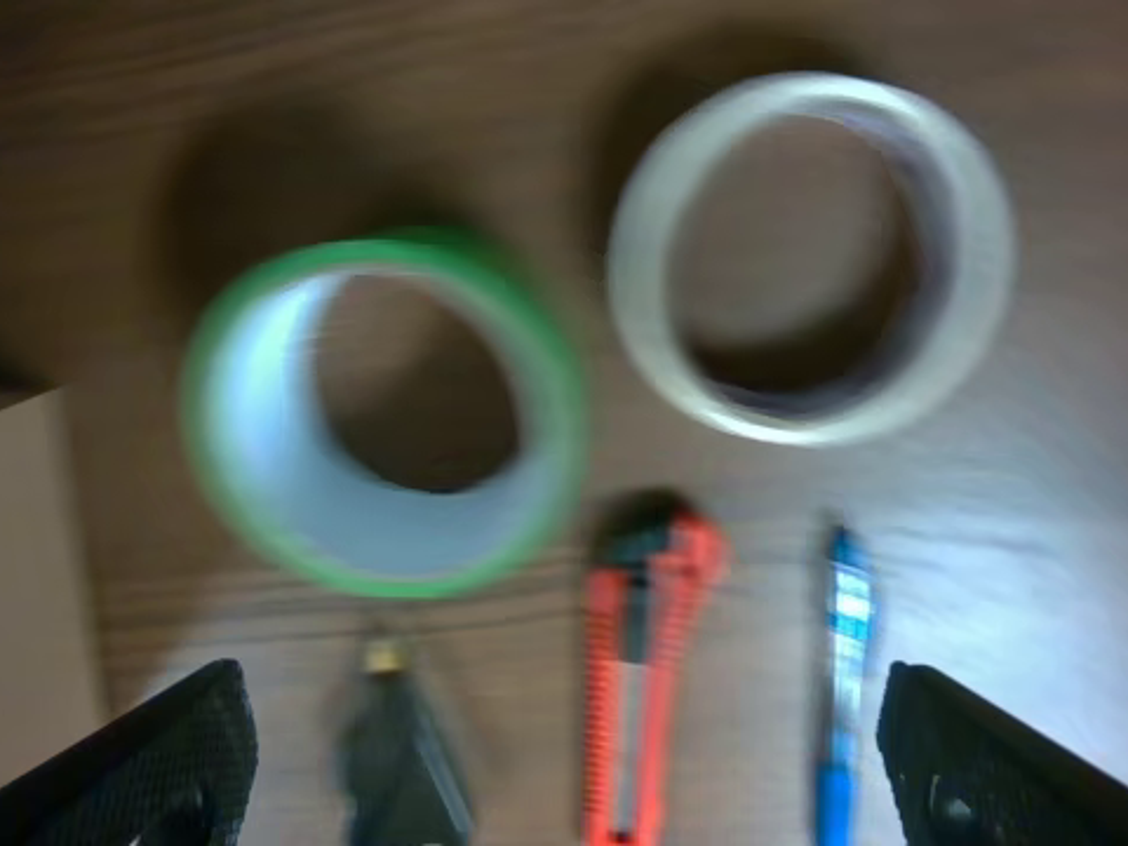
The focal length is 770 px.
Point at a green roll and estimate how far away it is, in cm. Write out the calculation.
Position in the image: (379, 539)
Opposite edges: (354, 241), (415, 595)
Apparent size = sqrt((415 - 354)**2 + (595 - 241)**2) = 359 px
Physical size ~ 8.8 cm
Depth = focal length * physical size / apparent size = 770 * 8.8 / 359 = 18.9 cm
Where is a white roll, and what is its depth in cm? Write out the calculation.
Position in the image: (922, 363)
Opposite edges: (617, 216), (1004, 303)
Apparent size = sqrt((1004 - 617)**2 + (303 - 216)**2) = 397 px
Physical size ~ 11.2 cm
Depth = focal length * physical size / apparent size = 770 * 11.2 / 397 = 21.7 cm
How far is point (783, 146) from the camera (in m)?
0.204
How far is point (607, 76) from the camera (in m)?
0.200
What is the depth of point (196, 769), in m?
0.080
